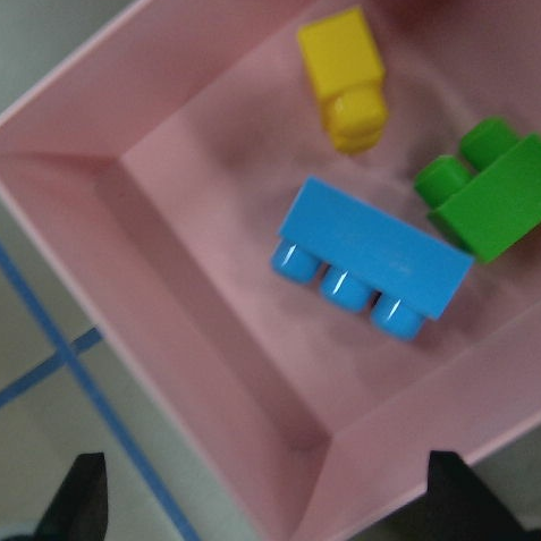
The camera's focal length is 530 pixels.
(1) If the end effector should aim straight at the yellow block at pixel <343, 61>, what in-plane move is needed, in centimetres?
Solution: right 4.3cm, up 14.9cm
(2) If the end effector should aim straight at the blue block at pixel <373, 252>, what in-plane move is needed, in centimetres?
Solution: right 6.5cm, up 5.3cm
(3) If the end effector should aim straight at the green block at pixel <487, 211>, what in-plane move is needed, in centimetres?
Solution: right 12.1cm, up 7.5cm
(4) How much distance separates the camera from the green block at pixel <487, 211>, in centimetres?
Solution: 27.4cm
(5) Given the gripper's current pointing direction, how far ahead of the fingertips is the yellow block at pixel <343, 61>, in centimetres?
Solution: 11.8cm
